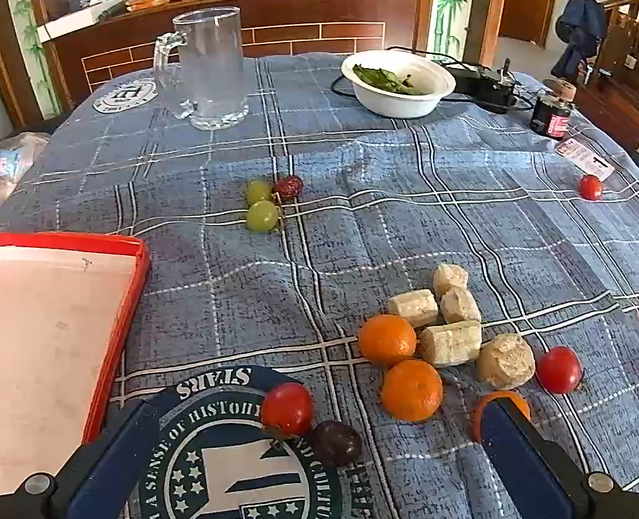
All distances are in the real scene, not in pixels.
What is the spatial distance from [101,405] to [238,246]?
0.16 metres

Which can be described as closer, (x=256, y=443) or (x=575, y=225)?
(x=256, y=443)

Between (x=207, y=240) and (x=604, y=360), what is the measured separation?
336mm

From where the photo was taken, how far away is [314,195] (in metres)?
0.36

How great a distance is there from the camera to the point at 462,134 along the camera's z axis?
427mm

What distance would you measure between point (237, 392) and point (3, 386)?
19.2 cm

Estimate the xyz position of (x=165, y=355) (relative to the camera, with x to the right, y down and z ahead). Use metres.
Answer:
(-0.106, 0.064, 0.241)

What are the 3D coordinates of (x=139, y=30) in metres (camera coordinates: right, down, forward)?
(-0.535, -0.702, 0.906)

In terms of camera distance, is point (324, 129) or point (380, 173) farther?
point (324, 129)

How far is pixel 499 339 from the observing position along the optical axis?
223 millimetres

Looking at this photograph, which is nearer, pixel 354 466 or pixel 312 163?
pixel 354 466

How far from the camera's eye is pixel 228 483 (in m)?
0.18

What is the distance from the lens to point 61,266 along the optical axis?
28.8cm

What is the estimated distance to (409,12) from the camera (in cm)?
99.6

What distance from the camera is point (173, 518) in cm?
16.6

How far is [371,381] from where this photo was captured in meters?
0.23

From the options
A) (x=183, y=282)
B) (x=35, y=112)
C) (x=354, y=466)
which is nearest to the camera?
(x=354, y=466)

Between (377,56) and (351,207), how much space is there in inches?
11.47

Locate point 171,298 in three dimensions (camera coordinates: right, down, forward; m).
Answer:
(-0.112, 0.028, 0.273)

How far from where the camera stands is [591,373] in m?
0.22

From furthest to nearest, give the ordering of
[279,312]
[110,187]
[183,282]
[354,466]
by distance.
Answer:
[110,187], [183,282], [279,312], [354,466]

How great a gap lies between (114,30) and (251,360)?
116.9 cm

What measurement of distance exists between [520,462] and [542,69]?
448.5 cm
